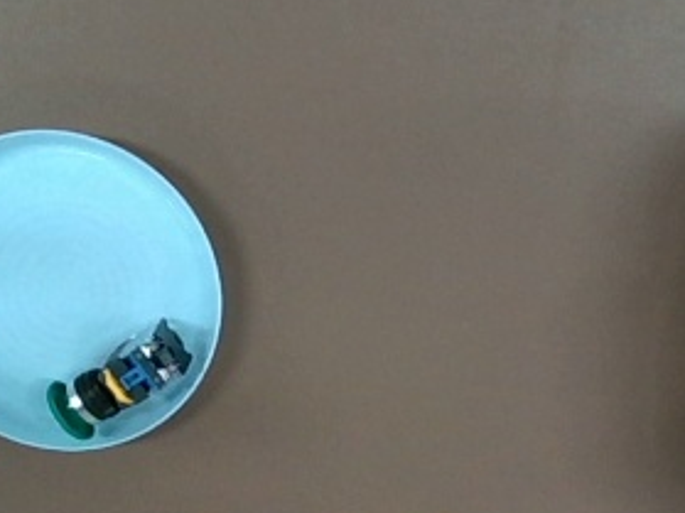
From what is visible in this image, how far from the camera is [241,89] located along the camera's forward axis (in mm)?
538

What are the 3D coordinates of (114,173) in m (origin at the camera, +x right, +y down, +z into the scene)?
(-0.128, -0.046, 0.545)

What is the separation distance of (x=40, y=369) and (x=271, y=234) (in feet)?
0.53

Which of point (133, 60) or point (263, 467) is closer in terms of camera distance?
point (133, 60)

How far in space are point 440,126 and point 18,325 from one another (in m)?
0.27

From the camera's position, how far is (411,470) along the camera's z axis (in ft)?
1.88

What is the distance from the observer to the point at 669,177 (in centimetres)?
54.0

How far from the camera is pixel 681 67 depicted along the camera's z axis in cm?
53.0

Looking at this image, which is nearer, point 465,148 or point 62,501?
point 465,148

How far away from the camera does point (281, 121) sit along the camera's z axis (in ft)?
1.77

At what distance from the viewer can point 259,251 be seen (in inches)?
21.78

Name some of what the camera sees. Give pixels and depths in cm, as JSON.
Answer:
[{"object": "plate", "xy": [15, 268], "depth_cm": 55.7}]

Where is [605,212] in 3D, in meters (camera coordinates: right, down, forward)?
(0.150, -0.024, 0.544)

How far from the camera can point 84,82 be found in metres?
0.54

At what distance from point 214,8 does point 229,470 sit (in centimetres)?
26.7

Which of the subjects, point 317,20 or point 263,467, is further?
point 263,467

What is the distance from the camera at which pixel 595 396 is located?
563mm

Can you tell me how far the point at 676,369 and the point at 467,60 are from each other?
0.718ft
